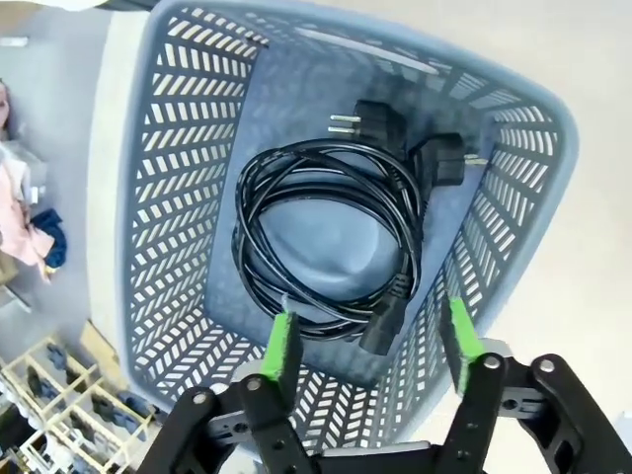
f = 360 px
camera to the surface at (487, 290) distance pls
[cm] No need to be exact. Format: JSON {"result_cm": 17}
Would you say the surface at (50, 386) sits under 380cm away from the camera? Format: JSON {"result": true}
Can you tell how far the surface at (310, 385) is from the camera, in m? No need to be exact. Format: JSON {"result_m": 0.33}
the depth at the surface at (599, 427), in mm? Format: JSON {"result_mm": 66}
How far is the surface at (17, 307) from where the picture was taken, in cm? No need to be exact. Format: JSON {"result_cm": 232}
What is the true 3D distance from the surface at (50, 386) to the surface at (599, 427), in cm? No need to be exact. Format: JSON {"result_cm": 269}
